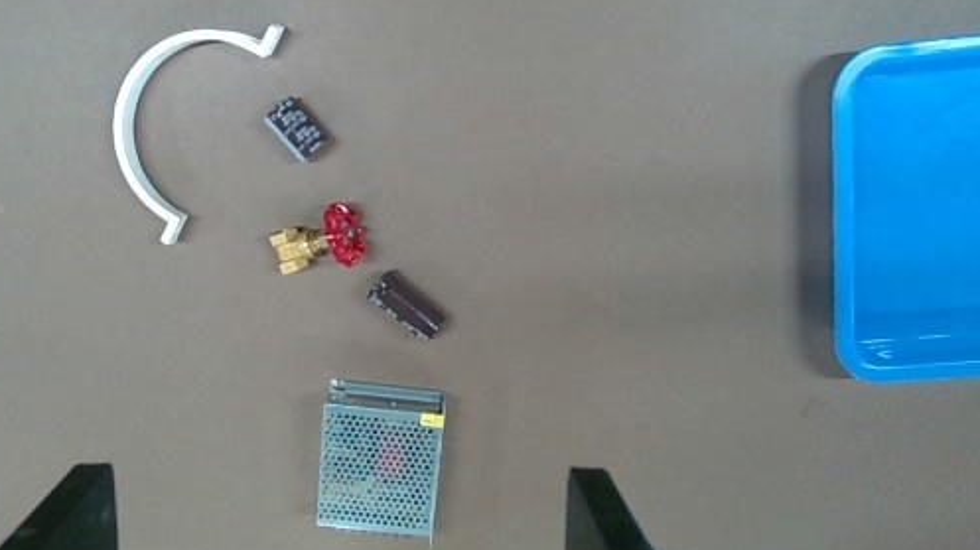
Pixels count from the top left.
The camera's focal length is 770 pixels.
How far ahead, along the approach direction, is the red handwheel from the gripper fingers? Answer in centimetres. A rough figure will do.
Still 44 centimetres.
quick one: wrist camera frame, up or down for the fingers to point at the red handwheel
Up, as the camera sees it.
